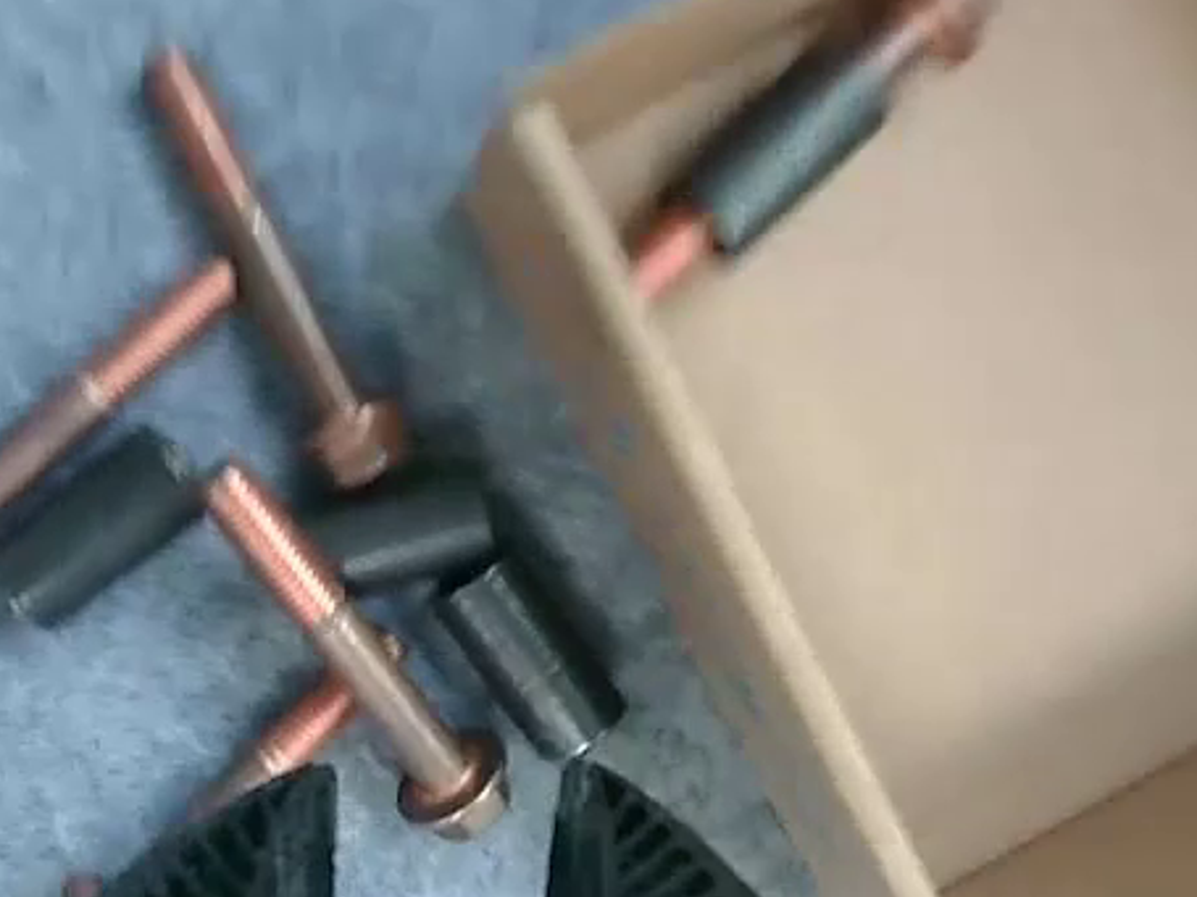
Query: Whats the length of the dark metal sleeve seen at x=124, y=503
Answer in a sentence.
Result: It's 3.5 centimetres long.
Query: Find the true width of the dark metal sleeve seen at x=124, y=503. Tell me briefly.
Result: Maybe 1.6 centimetres.
